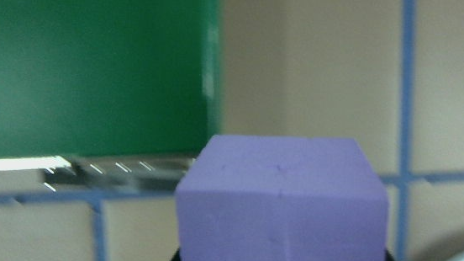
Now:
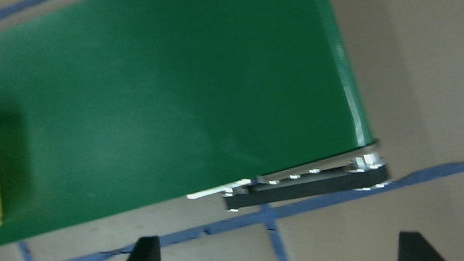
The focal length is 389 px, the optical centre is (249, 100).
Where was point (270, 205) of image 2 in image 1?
[100, 186]
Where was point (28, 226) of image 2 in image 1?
out of view
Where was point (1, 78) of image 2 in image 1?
out of view
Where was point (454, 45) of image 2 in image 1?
[336, 68]
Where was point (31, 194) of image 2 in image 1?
out of view
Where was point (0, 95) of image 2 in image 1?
out of view
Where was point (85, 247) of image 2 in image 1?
out of view
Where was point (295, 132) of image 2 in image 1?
[133, 118]
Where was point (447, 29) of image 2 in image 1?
[335, 50]
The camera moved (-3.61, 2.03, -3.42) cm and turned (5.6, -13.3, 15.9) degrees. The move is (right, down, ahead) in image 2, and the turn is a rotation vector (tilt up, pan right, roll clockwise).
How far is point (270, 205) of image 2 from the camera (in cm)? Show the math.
In image 1: (100, 186)
Lens distortion: small
With the camera's turn undone = (100, 186) rotated by (-5.6, 13.3, -15.9) degrees = (226, 246)
Parallax in x = 226 - 270 = -44 px
Pixels from centre = 226 - 249 = -23 px
Depth = (focal length * move right - pixels from centre * move ahead) / parallax = (389 * (-3.61) - (-23) * (-3.42)) / (-44) = (-1404.29 - 78.66) / (-44) = -1482.95 / (-44) = 33.7 cm
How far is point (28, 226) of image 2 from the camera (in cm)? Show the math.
In image 1: out of view, so can't triangulate
Depth ~ 28.7 cm
